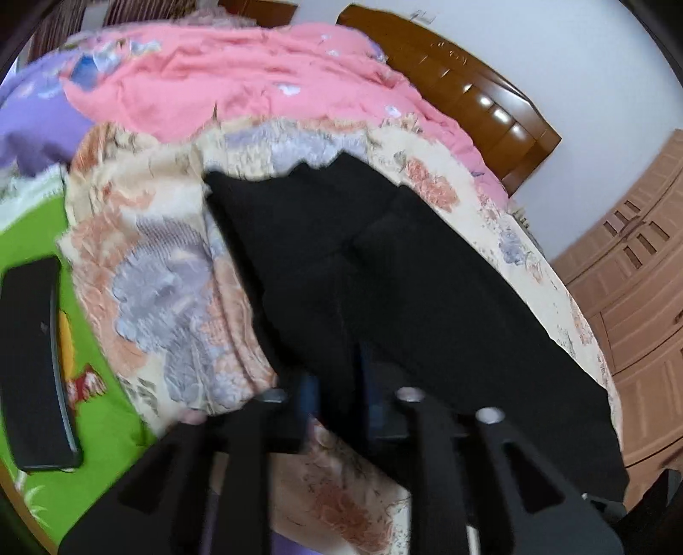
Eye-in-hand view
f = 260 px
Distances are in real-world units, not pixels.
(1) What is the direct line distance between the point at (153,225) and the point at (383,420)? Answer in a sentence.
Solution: A string stretched from the point at (153,225) to the point at (383,420) would measure 0.144 m.
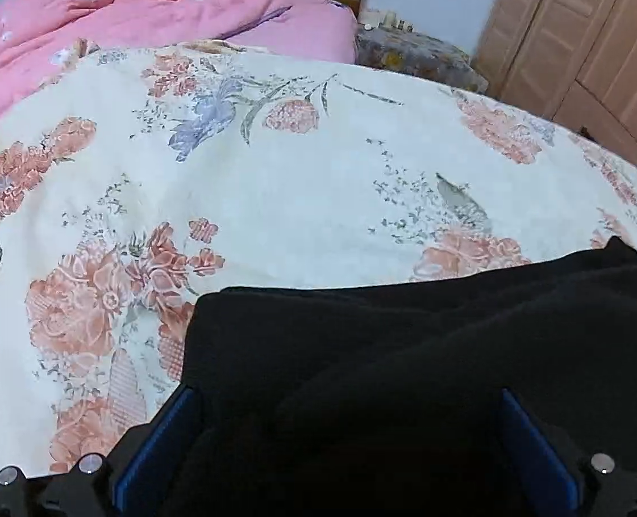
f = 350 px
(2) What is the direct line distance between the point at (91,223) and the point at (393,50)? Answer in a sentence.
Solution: A string stretched from the point at (91,223) to the point at (393,50) would measure 1.287 m.
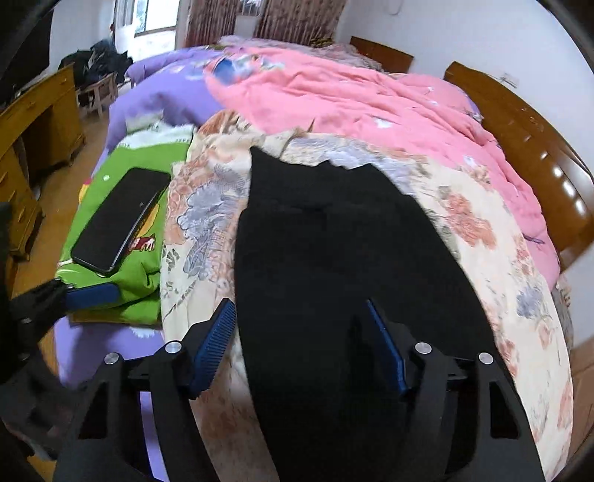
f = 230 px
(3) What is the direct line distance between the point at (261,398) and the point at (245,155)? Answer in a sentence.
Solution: A string stretched from the point at (261,398) to the point at (245,155) would measure 0.200 m.
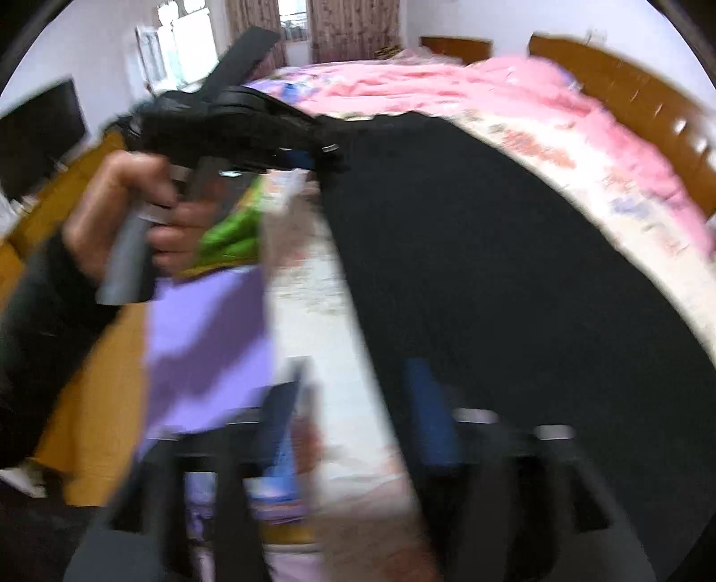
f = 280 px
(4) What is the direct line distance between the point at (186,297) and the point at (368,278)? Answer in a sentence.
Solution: A string stretched from the point at (186,297) to the point at (368,278) would measure 0.249 m.
